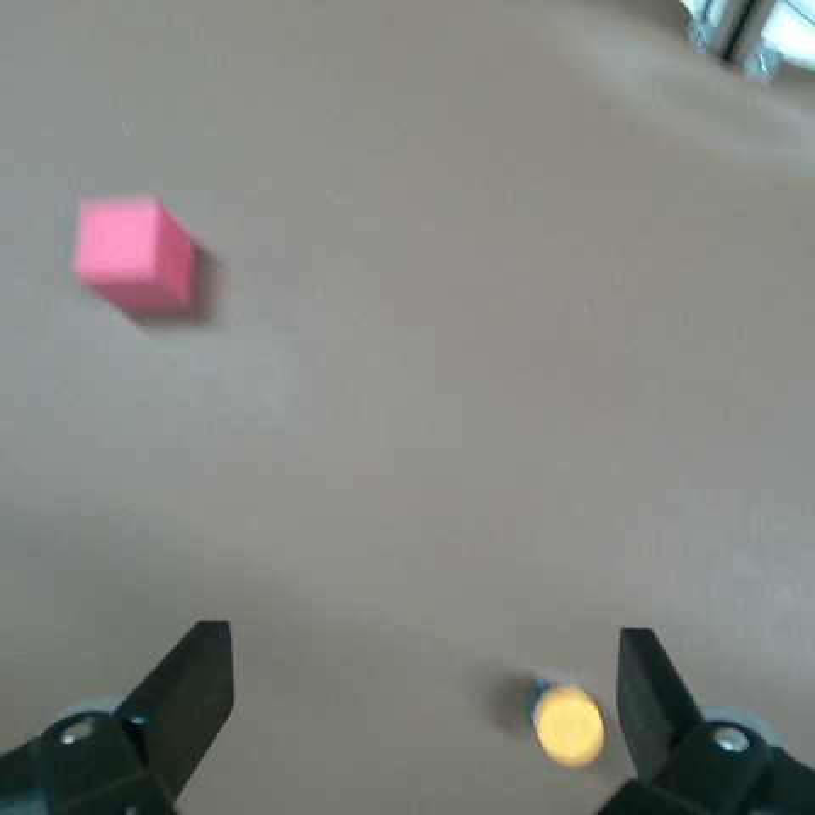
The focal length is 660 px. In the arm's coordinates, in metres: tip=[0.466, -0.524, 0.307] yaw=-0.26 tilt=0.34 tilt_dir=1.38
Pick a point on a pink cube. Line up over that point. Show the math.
Pink cube: at (134, 253)
Spot straight below the gripper: (467, 612)
Gap right in the image ≈ -0.235 m
Gap up in the image ≈ 0.255 m
Image right, in the arm's axes = (cos(yaw), sin(yaw)) = (cos(-0.26), sin(-0.26)) = (0.966, -0.257)
Image up, in the arm's axes = (-sin(yaw), cos(yaw)) = (0.257, 0.966)
Move = gap right × image right + gap up × image up = -0.235 × (0.966, -0.257) + 0.255 × (0.257, 0.966) = (-0.161, 0.307) m
New position = tip + move = (0.466, -0.524) + (-0.161, 0.307) = (0.305, -0.217) m
Length of the move = √((-0.161)² + 0.307²) = 0.347 m
Already lined up (within 0.02 m)? 0.347 ≥ 0.02, so no
